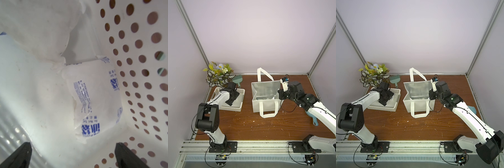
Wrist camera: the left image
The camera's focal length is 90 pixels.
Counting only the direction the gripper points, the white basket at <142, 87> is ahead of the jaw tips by 4.0 cm.
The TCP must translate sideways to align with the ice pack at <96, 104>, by 2.8 cm to the right.
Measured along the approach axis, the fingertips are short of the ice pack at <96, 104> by 3.4 cm.
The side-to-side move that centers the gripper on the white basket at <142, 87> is 8.3 cm to the right.
